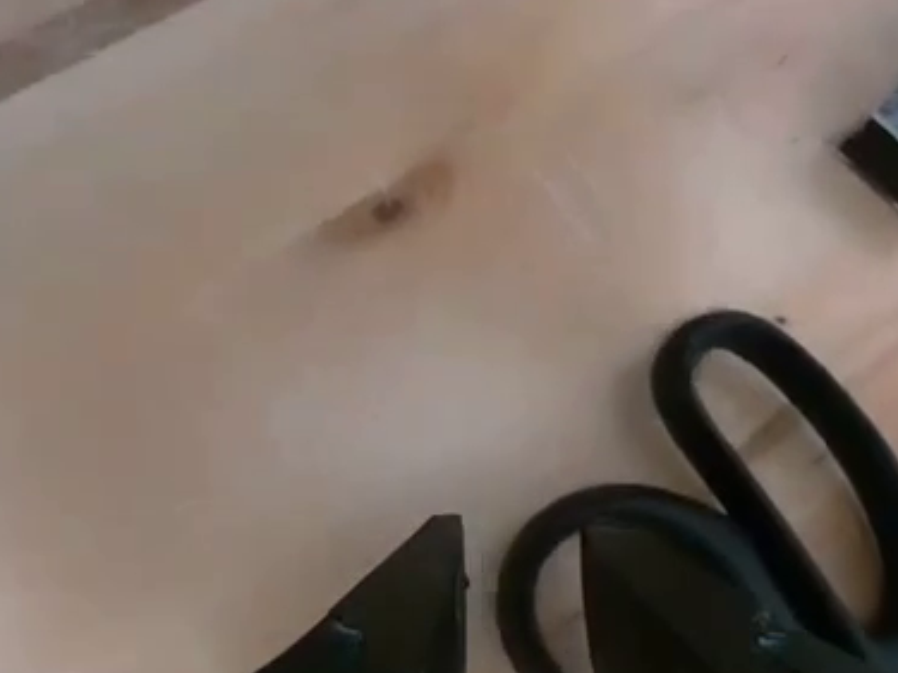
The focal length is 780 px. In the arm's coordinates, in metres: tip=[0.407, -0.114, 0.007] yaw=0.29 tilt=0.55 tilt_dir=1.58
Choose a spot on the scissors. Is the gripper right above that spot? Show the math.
Scissors: pixel (767, 530)
Spot straight below the gripper: (499, 554)
Error right in the picture ≈ 0.044 m
Error up in the picture ≈ 0.004 m
Picture right, in the arm's axes = (cos(yaw), sin(yaw)) = (cos(0.29), sin(0.29)) = (0.958, 0.286)
Picture up, in the arm's axes = (-sin(yaw), cos(yaw)) = (-0.286, 0.958)
Move = error right × picture right + error up × picture up = 0.044 × (0.958, 0.286) + 0.004 × (-0.286, 0.958) = (0.041, 0.016) m
Target = tip + move = (0.407, -0.114) + (0.041, 0.016) = (0.448, -0.098) m
Length of the move = √(0.041² + 0.016²) = 0.044 m
Lined up (within 0.02 m)? 0.044 ≥ 0.02, so no
